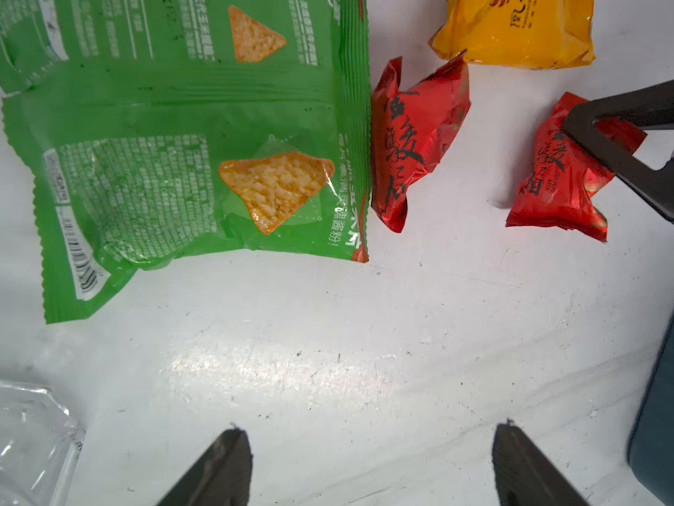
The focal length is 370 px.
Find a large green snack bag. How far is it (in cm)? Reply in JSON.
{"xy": [174, 50], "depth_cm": 11.5}
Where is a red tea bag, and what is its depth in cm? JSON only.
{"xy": [416, 118], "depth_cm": 15.3}
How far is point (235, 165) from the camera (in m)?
0.128
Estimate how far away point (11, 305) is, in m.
0.147
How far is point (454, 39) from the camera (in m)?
0.173
